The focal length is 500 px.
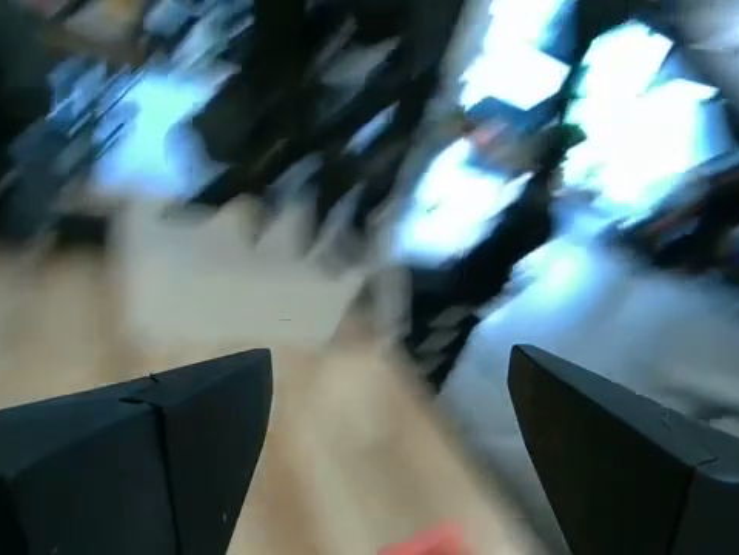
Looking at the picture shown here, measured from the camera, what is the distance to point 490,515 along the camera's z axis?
35.7 cm

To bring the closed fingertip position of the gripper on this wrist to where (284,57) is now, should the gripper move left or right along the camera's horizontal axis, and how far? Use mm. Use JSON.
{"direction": "left", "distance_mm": 63}

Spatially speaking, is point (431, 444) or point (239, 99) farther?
point (431, 444)

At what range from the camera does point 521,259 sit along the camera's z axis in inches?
27.64

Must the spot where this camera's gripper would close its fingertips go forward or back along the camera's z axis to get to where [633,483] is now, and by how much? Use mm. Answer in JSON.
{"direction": "back", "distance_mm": 41}

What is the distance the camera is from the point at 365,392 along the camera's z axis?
1.422 feet

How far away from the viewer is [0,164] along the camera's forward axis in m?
0.389

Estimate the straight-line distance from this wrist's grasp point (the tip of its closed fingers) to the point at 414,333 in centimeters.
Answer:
56.8

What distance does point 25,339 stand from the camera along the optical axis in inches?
13.18

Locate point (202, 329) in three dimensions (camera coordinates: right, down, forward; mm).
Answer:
(-127, 39, 372)

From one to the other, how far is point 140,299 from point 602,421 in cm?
32.8

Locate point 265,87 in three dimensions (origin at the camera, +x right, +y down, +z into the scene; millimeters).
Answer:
(-74, -134, 349)

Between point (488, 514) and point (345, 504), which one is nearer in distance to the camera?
point (345, 504)

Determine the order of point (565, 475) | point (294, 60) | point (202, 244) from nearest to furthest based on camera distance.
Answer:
1. point (565, 475)
2. point (294, 60)
3. point (202, 244)

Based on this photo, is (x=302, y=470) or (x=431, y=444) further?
(x=431, y=444)

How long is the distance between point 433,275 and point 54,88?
1.582ft

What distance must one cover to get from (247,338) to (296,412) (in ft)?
0.238

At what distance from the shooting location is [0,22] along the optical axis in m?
0.342

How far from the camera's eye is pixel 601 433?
7.5cm

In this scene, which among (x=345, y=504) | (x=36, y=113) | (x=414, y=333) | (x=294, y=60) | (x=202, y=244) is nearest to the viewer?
(x=345, y=504)

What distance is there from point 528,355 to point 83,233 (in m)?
0.466

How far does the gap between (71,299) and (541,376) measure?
408 mm

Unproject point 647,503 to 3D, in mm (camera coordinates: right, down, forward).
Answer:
(36, 29, 66)

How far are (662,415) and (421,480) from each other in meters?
0.317

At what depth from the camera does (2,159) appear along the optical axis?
0.388m

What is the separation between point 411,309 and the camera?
2.135 ft

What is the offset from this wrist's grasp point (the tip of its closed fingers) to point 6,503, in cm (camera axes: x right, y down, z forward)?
(-3.1, -0.4, -7.5)
